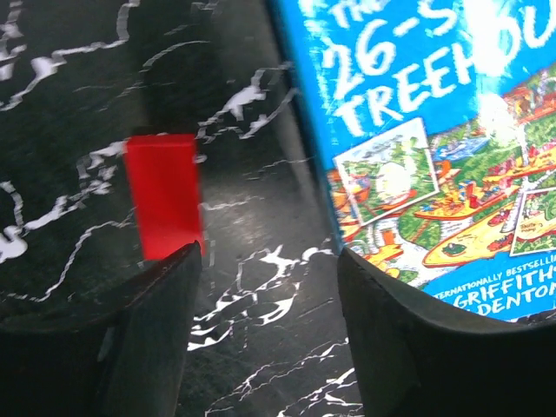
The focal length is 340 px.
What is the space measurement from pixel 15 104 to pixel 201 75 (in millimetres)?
77

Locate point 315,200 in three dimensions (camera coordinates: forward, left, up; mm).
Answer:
(176, -23, 5)

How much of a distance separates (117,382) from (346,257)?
0.292 ft

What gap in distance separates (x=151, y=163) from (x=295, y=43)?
0.074 m

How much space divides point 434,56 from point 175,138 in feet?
0.351

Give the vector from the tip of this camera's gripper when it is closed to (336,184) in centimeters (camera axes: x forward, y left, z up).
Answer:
(-0.2, -3.0, 3.0)

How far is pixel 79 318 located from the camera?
70 mm

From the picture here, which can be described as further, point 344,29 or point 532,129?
point 532,129

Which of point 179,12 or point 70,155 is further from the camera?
point 70,155

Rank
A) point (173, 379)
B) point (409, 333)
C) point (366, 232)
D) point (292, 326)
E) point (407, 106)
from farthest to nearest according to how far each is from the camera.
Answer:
point (292, 326) > point (366, 232) > point (407, 106) > point (173, 379) > point (409, 333)

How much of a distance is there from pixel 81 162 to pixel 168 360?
9.9cm

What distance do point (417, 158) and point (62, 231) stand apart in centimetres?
17.1

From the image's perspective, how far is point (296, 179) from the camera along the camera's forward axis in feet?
0.554

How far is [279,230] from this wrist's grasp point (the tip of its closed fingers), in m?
0.034

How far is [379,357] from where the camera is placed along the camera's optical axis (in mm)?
91

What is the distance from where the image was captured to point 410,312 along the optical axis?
0.076m

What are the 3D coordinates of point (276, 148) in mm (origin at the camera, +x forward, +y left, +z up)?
(160, -2, 29)

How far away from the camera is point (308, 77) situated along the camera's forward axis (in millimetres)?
126

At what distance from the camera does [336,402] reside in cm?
26.3

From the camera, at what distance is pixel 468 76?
13.0cm

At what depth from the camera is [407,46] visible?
12.3 centimetres

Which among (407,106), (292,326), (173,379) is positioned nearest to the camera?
(173,379)

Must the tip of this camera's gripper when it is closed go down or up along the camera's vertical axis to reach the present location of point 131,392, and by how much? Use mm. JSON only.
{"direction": "down", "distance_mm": 23}

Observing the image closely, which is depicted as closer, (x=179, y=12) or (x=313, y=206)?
(x=179, y=12)

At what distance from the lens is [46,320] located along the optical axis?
0.068 metres

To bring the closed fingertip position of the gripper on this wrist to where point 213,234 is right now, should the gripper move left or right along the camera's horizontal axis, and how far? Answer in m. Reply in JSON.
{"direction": "left", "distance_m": 0.029}

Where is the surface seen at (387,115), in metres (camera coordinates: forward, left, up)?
(0.135, -0.046, 0.038)
